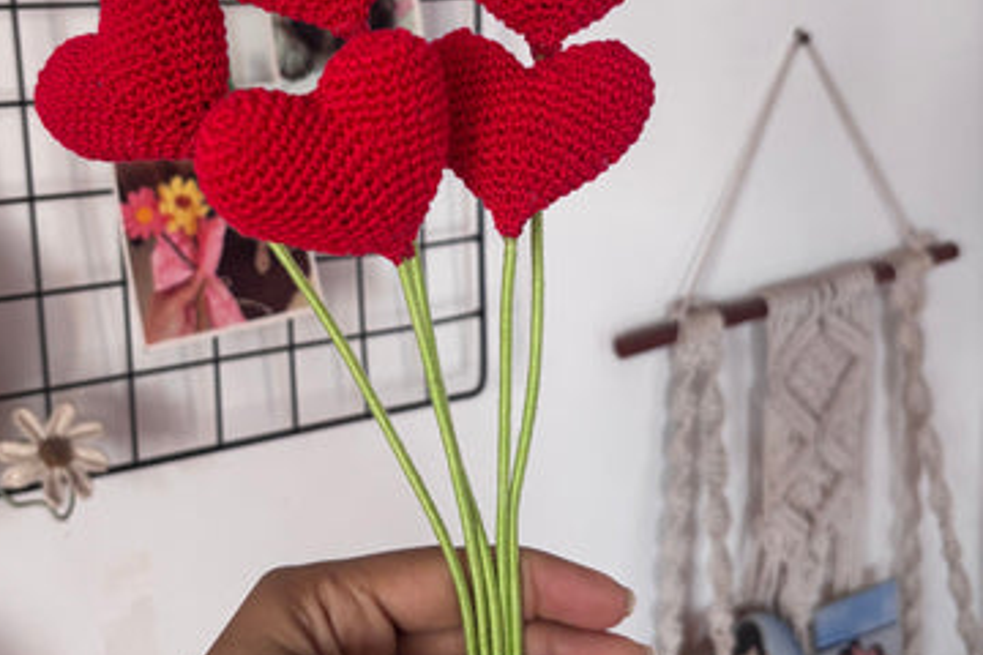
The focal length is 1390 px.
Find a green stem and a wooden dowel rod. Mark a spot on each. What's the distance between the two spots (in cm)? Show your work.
Green stem: at (517, 560), depth ≈ 46.9 cm
Wooden dowel rod: at (746, 309), depth ≈ 84.7 cm
Offset in the image plane ≈ 17.7 cm
Depth offset = 84.7 - 46.9 = 37.8 cm
Straight-line distance = sqrt(offset in the image plane^2 + depth offset^2) = sqrt(17.7^2 + 37.8^2) = 41.7 cm
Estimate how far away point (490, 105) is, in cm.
44.1
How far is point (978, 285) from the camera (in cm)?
101.6
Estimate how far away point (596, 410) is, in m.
0.83
